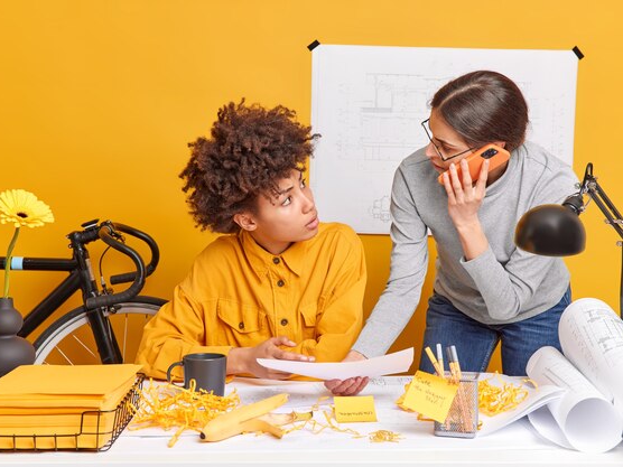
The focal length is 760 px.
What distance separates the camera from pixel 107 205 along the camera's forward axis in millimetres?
2752

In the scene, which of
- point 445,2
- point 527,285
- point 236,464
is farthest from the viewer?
point 445,2

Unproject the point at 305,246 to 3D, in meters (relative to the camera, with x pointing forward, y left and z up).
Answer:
(1.97, 0.02, -0.03)

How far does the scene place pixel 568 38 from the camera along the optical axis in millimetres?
2735

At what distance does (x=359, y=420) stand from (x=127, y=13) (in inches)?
74.5

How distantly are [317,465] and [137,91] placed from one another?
6.21ft

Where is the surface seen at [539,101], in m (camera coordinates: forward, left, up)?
(2.74, -0.83, 0.48)

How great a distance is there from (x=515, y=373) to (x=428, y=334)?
0.87 ft

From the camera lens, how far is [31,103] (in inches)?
107

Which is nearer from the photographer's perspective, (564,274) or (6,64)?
(564,274)

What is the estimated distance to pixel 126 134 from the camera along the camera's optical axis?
2.72 metres

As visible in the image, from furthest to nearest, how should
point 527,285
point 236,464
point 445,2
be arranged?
1. point 445,2
2. point 527,285
3. point 236,464

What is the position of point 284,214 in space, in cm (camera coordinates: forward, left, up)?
(189, 7, 5)

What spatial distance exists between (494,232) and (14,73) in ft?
5.93

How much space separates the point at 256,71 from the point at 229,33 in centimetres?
16

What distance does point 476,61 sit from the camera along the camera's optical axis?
271 cm

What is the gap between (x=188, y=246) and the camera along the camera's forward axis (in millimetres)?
2776

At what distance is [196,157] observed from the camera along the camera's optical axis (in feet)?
6.39

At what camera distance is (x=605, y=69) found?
9.03ft

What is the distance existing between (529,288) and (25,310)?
1849 mm

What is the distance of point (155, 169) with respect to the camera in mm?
2740

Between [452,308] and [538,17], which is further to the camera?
[538,17]

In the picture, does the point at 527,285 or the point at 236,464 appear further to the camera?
the point at 527,285
